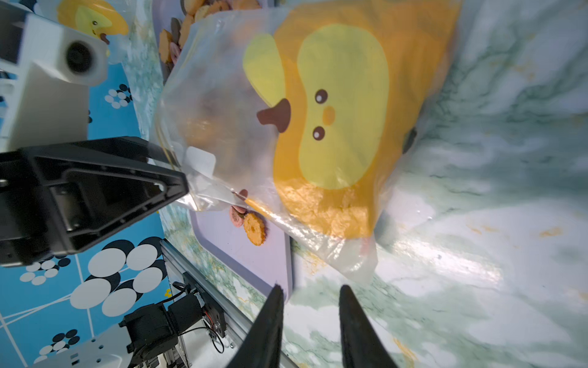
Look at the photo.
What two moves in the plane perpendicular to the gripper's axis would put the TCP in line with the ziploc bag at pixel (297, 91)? It's 6 mm left and 78 mm up in the gripper's frame.
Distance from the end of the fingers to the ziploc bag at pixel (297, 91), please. I'd put it at 101 mm.
